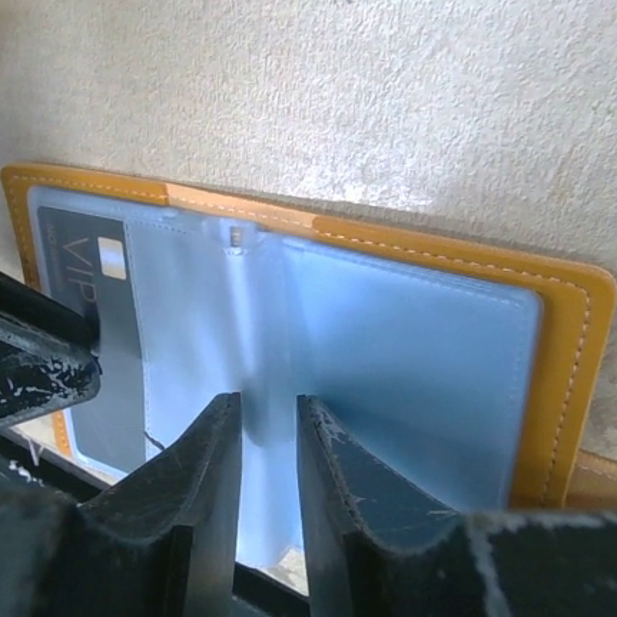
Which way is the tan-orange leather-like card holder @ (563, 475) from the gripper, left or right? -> Right.
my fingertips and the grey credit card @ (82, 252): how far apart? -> 6.9 cm.
